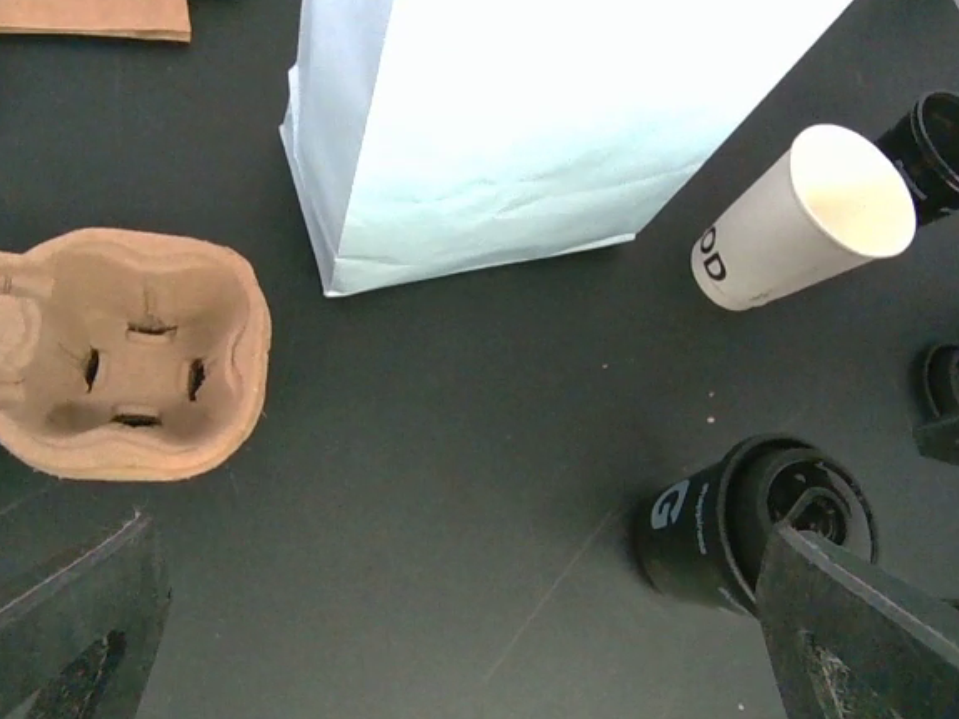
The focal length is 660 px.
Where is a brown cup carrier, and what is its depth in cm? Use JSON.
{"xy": [104, 349], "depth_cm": 30.4}
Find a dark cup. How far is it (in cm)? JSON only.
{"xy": [928, 155], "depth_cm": 43.5}
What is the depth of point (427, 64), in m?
0.21
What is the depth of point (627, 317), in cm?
42.5
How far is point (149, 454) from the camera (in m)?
0.26
